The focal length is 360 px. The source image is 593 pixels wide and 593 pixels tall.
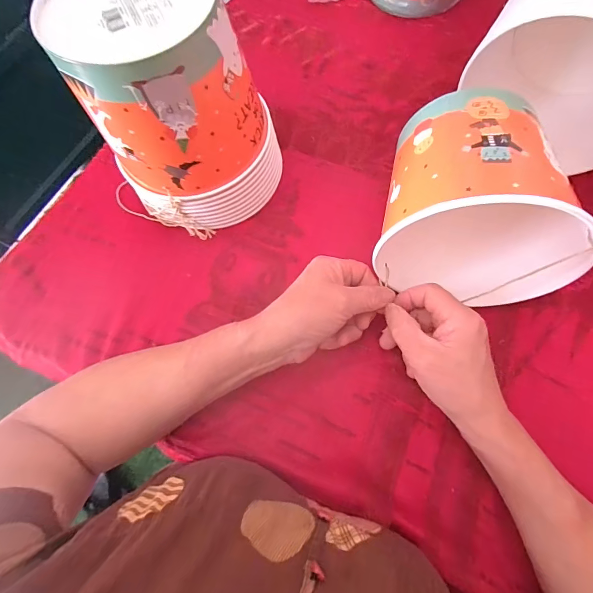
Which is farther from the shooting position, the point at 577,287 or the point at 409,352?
the point at 577,287

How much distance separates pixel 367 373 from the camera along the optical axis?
0.34 m

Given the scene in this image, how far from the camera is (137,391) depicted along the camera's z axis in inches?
11.88

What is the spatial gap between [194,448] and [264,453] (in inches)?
2.61

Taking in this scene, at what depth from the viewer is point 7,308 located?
1.351ft

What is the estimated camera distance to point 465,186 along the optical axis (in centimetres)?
23.0

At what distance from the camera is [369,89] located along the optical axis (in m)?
0.45

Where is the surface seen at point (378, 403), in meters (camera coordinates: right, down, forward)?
(0.077, 0.098, 0.336)

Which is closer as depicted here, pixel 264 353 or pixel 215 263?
pixel 264 353

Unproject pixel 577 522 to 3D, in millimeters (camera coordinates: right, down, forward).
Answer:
(190, 152, 241)

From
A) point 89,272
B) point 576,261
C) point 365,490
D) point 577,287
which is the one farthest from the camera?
point 89,272

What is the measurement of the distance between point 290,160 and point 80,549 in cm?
38.7

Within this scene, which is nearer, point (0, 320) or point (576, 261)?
point (576, 261)

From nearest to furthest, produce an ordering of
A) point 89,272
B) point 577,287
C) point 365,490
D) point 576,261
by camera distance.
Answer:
point 576,261, point 365,490, point 577,287, point 89,272

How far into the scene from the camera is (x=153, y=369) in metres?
0.31

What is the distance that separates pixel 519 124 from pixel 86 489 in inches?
17.47

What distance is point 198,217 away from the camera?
0.39 meters

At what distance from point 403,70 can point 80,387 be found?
507 mm

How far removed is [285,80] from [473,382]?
433mm

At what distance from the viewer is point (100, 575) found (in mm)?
200

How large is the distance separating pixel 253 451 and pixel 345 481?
84 millimetres

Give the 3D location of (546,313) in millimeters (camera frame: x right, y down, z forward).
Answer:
(249, 16, 341)

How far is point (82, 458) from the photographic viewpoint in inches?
11.97
